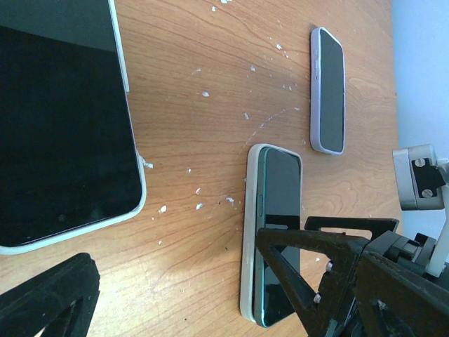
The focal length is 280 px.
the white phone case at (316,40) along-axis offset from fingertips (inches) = 11.3
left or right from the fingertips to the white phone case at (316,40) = right
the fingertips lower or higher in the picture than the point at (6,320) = higher
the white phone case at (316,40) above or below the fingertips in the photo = above
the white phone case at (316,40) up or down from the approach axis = up
